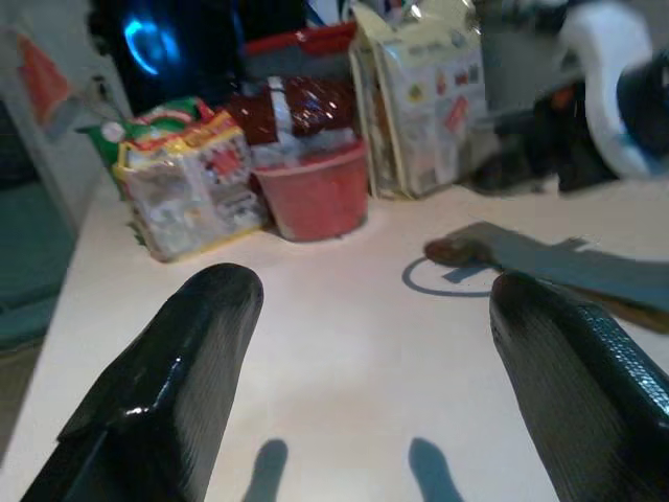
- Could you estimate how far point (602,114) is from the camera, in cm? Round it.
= 20
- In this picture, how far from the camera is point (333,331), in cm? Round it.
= 30
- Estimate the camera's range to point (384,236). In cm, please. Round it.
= 43
